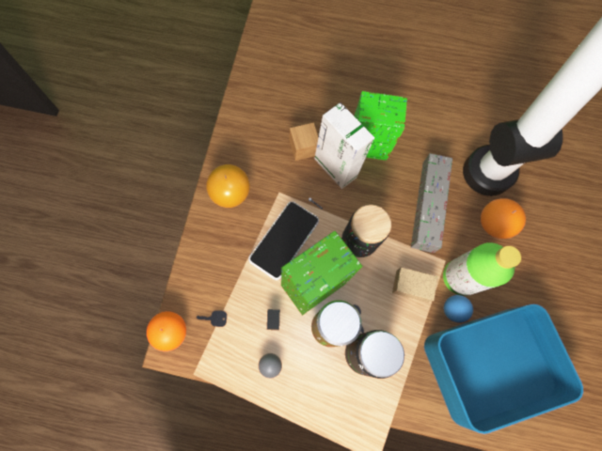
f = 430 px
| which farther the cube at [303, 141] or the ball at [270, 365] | the cube |
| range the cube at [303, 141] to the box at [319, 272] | 29.7 cm |
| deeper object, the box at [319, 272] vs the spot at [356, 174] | the spot at [356, 174] |
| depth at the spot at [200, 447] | 141.5 cm |
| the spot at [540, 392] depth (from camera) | 74.5 cm |
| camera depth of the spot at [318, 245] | 62.6 cm |
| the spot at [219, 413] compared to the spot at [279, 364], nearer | the spot at [279, 364] |
